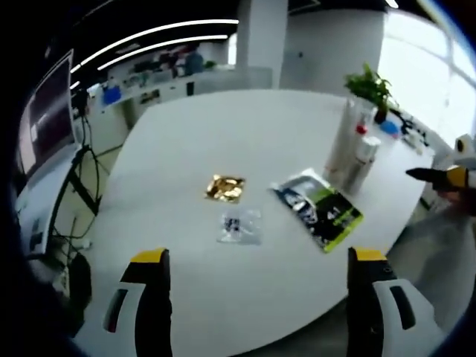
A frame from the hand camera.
Q: Would a robot that picked up the crinkly gold packet and carried it to the potted plant need to move it farther from the camera or closer to the camera?
A: farther
Q: If the robot picked up the potted plant and set it down at the skincare bottles, would the object move farther from the camera or closer to the camera?
A: closer
Q: From what you can see, is the crinkly gold packet narrow enough to fit between fingers opened to 10cm?
A: yes
Q: Which direction, right or left, gets the crinkly gold packet over to the potted plant?
A: right
Q: With respect to the skincare bottles, is the crinkly gold packet on the right or the left as seen in the photo?
A: left
Q: Should the crinkly gold packet go down or up in the frame in order to reach the potted plant?
A: up
